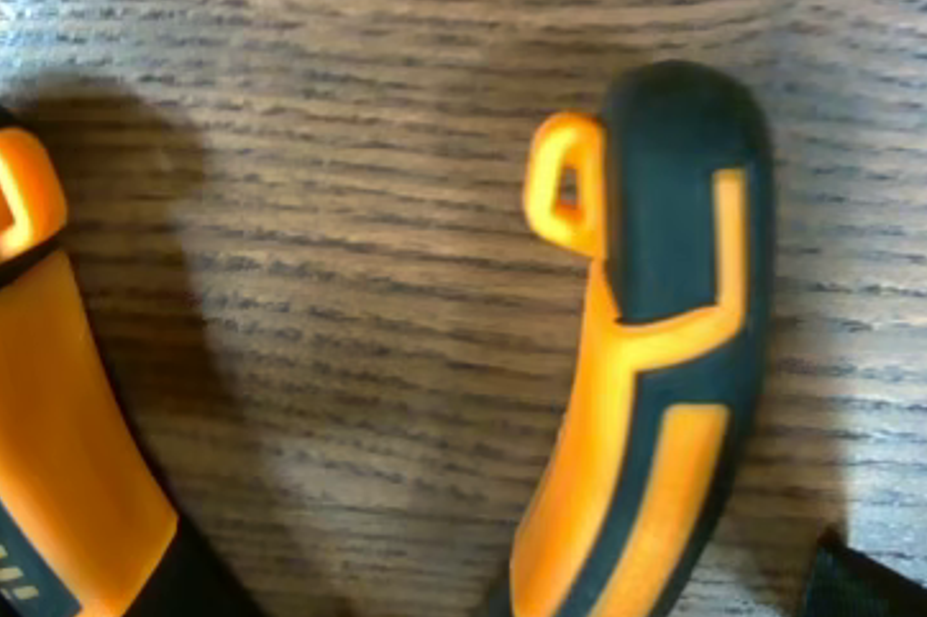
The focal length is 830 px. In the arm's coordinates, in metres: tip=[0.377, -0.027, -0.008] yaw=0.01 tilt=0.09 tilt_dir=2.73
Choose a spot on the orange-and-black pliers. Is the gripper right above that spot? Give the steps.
Orange-and-black pliers: pixel (638, 385)
Going straight down, the gripper lands at: (402, 545)
Gap right in the image ~ 0.020 m
Gap up in the image ~ 0.035 m
Image right, in the arm's axes = (cos(yaw), sin(yaw)) = (cos(0.01), sin(0.01)) = (1.000, 0.010)
Image up, in the arm's axes = (-sin(yaw), cos(yaw)) = (-0.010, 1.000)
Move = gap right * image right + gap up * image up = 0.020 * (1.000, 0.010) + 0.035 * (-0.010, 1.000) = (0.020, 0.035) m
New position = tip + move = (0.377, -0.027) + (0.020, 0.035) = (0.397, 0.008) m
Length of the move = sqrt(0.020**2 + 0.035**2) = 0.040 m
Lined up (within 0.02 m)? 0.040 >= 0.02, so no
